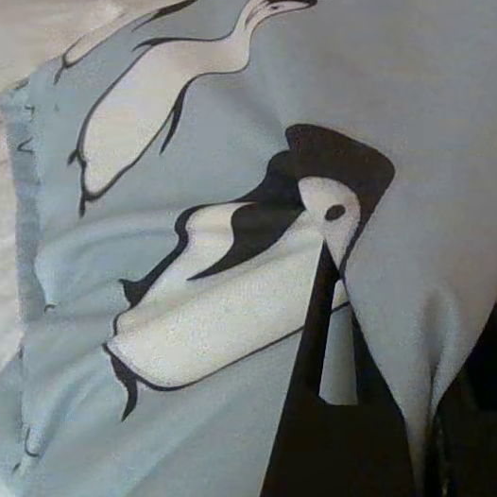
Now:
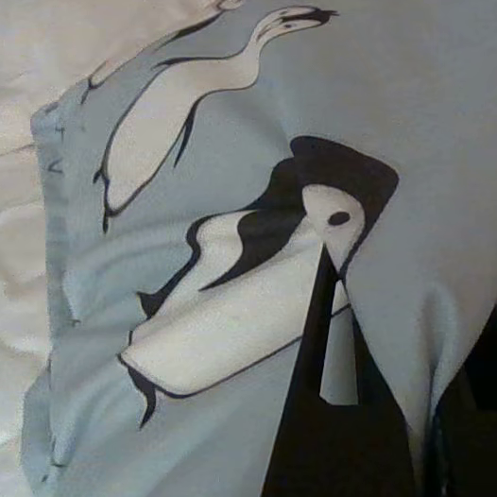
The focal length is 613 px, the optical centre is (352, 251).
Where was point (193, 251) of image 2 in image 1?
moved
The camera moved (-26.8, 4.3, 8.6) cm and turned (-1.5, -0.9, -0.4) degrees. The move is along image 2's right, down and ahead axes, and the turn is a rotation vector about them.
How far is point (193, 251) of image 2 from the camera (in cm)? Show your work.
Same point in image 1: it moved, so can't triangulate
Estimated depth ~ 16.8 cm
